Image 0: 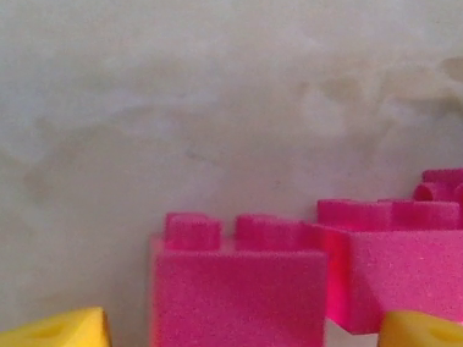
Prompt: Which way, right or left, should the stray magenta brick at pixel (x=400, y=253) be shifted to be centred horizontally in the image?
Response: left

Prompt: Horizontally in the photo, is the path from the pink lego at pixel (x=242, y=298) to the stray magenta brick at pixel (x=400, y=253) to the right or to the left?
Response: right

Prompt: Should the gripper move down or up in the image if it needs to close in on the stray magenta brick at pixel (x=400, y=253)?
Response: up

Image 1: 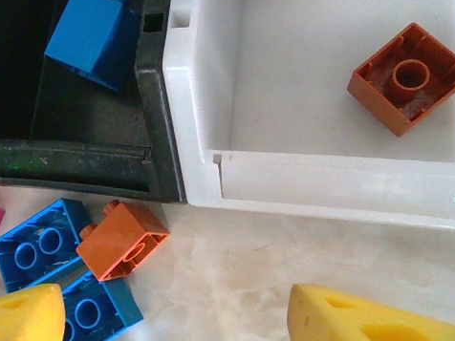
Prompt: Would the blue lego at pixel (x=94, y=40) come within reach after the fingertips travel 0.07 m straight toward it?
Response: no

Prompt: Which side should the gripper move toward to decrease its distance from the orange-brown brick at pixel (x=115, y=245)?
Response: left

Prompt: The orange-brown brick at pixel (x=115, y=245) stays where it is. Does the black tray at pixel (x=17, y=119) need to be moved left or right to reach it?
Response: right

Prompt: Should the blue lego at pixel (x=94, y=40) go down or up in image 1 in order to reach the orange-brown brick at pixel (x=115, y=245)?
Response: down

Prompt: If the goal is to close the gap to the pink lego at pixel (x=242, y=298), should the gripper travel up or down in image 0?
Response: up

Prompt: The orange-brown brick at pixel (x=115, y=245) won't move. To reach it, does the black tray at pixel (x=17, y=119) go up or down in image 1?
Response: down

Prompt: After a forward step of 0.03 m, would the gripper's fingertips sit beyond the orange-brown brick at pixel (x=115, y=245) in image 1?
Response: no

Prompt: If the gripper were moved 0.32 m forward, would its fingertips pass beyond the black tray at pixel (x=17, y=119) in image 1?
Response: yes

